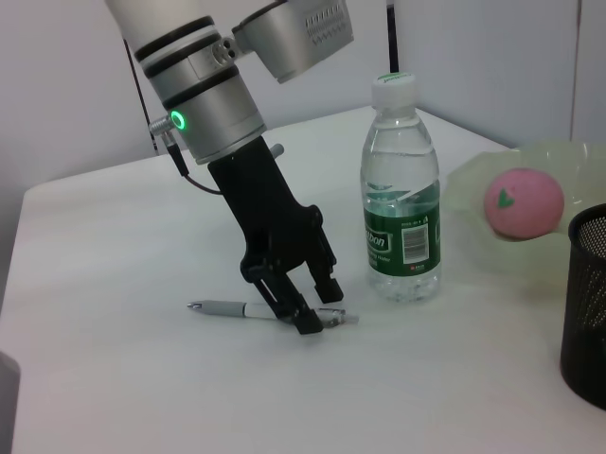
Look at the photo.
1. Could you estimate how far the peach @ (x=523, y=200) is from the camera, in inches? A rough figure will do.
Approximately 20 in.
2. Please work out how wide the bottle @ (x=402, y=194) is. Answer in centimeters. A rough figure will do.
Approximately 6 cm.
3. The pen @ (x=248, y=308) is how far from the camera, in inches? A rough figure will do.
Approximately 19 in.
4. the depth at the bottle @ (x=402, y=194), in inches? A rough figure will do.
Approximately 16 in.
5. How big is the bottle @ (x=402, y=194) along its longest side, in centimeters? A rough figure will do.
Approximately 18 cm.
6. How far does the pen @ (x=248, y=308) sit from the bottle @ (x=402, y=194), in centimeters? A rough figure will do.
Approximately 17 cm.
